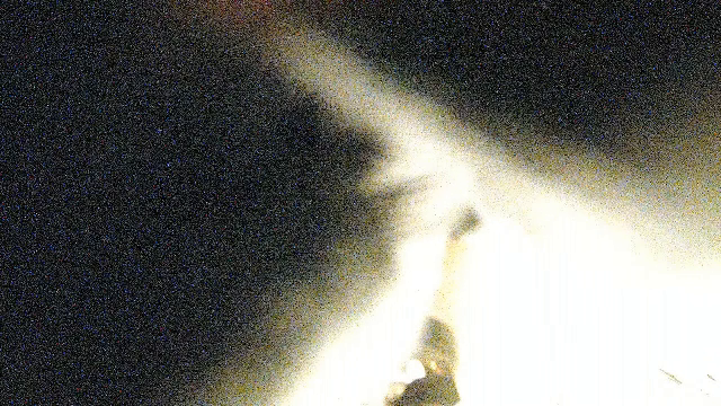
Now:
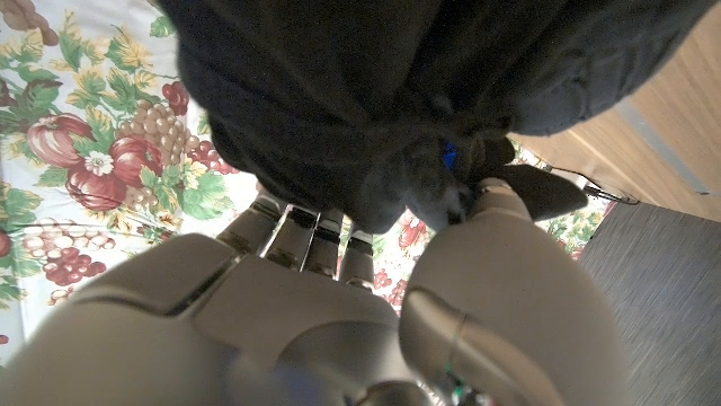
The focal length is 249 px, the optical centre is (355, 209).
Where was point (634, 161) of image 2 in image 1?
out of view
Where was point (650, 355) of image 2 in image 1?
out of view
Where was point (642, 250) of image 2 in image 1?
out of view
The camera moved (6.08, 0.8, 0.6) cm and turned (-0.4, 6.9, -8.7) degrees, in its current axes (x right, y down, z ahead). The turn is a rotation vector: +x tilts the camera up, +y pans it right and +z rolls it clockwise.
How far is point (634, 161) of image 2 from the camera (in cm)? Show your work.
Same point in image 1: out of view, so can't triangulate
Depth: about 40.3 cm
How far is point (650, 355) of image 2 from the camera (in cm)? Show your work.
Same point in image 1: out of view, so can't triangulate
Depth: about 124.5 cm
